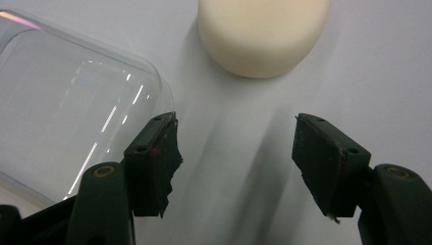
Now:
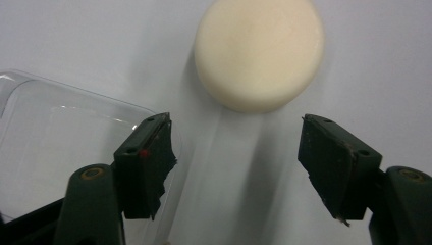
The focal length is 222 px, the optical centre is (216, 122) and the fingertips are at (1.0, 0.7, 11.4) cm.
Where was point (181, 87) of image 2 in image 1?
[183, 49]
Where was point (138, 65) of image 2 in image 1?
[143, 24]
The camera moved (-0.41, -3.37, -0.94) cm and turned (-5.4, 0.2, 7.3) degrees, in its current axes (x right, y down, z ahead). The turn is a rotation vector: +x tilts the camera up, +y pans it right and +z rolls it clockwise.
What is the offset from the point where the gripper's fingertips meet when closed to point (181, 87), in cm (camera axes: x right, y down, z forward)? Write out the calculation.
Match in image 1: (183, 49)
Lens distortion: small
Corrected for the turn = (183, 49) rotated by (5.4, -0.2, -7.3) degrees = (170, 30)
Parallax in y = 30 − 87 = -57 px
Pixels from centre = 30 − 122 = -92 px
Depth = (focal length × move down − pixels from centre × move ahead) / parallax = (222 × (-3.37) − (-92) × (-0.94)) / (-57) = (-748.14 − 86.48) / (-57) = -834.62 / (-57) = 14.6 cm
Right of the camera = (x − centre x) × depth / focal length = (181 − 216) × 14.6 / 222 = -2.3 cm
Down from the camera = (y − centre y) × depth / focal length = (87 − 122) × 14.6 / 222 = -2.3 cm
From the fingertips = (right, down, depth) − fingertips = (-2.3, -2.3, 14.6) − (1.0, 0.7, 11.4) = (-3.3, -3.0, 3.2) cm
Would the fingertips close on that exact spot? no
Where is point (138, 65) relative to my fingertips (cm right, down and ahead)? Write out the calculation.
Match in image 1: (143, 24)
Lens distortion: small
Corrected for the turn = (143, 24) rotated by (5.4, -0.2, -7.3) degrees = (125, 9)
Parallax in y = 9 − 65 = -56 px
Pixels from centre = 9 − 122 = -113 px
Depth = (focal length × move down − pixels from centre × move ahead) / parallax = (222 × (-3.37) − (-113) × (-0.94)) / (-56) = (-748.14 − 106.22) / (-56) = -854.36 / (-56) = 15.3 cm
Right of the camera = (x − centre x) × depth / focal length = (138 − 216) × 15.3 / 222 = -5.4 cm
Down from the camera = (y − centre y) × depth / focal length = (65 − 122) × 15.3 / 222 = -3.9 cm
From the fingertips = (right, down, depth) − fingertips = (-5.4, -3.9, 15.3) − (1.0, 0.7, 11.4) = (-6.4, -4.6, 3.9) cm
Would the fingertips close on that exact spot? no
